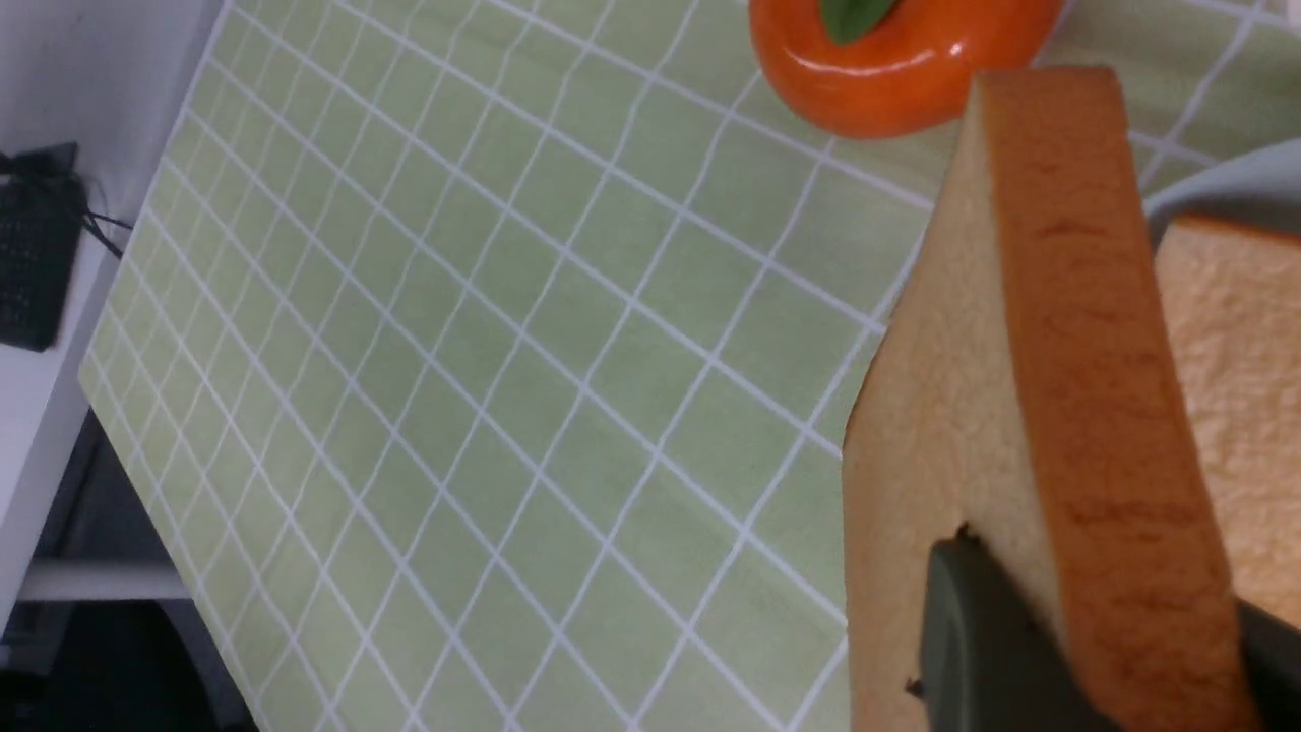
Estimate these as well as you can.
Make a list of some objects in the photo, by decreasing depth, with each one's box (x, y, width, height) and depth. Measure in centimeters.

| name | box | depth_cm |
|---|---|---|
| black plastic device | [0, 143, 86, 209] | 83.8 |
| red tomato | [749, 0, 313, 138] | 25.2 |
| gray plate | [1144, 139, 157, 109] | 22.3 |

